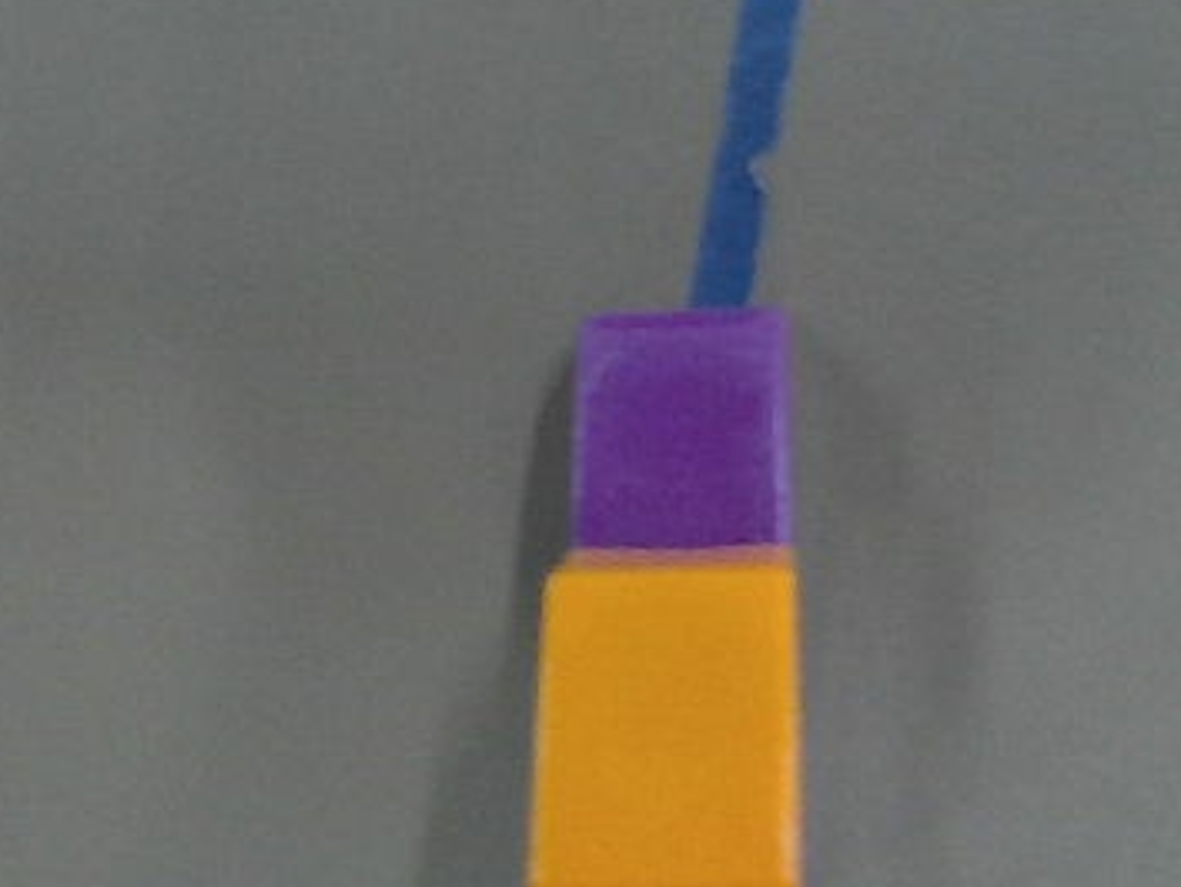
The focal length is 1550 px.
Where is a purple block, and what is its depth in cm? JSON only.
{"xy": [684, 389], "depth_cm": 23.8}
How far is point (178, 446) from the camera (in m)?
0.271
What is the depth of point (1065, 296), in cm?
25.9
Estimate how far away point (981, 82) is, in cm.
26.1
